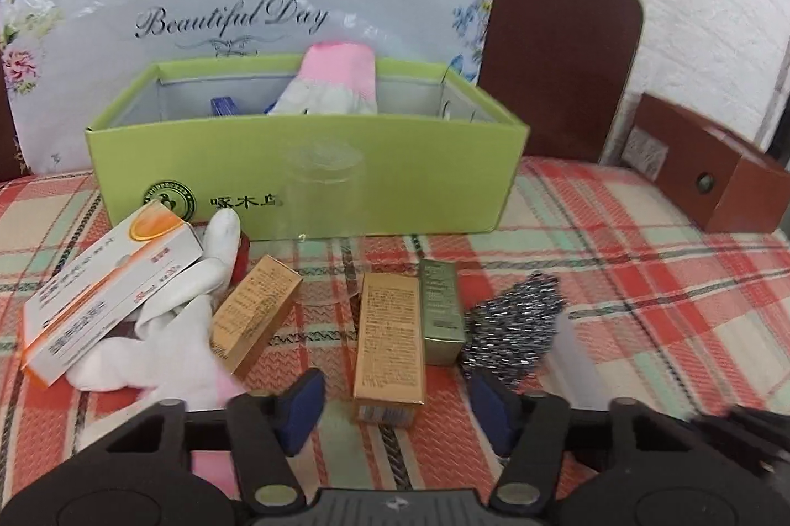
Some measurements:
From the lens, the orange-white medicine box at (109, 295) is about 15.7 centimetres away.
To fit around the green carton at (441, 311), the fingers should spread 2.3 centimetres.
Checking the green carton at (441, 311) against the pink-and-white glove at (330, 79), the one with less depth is the green carton.
